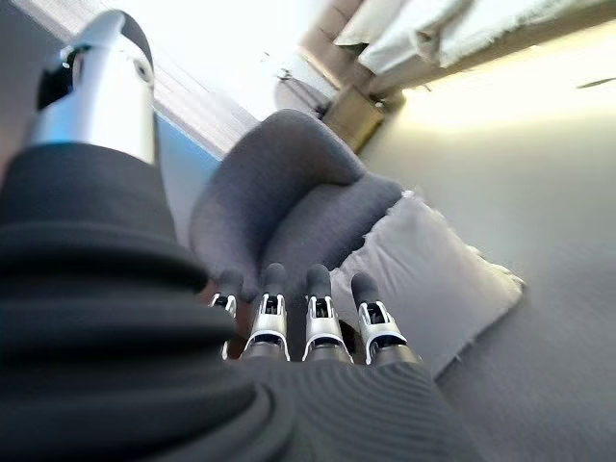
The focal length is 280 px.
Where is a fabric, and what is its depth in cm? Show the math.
Location: (444, 294)
Edges: (364, 245), (475, 336)
Size in the image = √((475 − 364)² + (336 − 245)²) = 144 px
Physical size ≈ 34.8 cm
Distance = focal length × physical size / size in the image = 280 × 34.8 / 144 = 67.7 cm
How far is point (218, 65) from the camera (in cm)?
216.7
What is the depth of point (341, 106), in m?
1.99
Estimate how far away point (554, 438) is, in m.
0.49
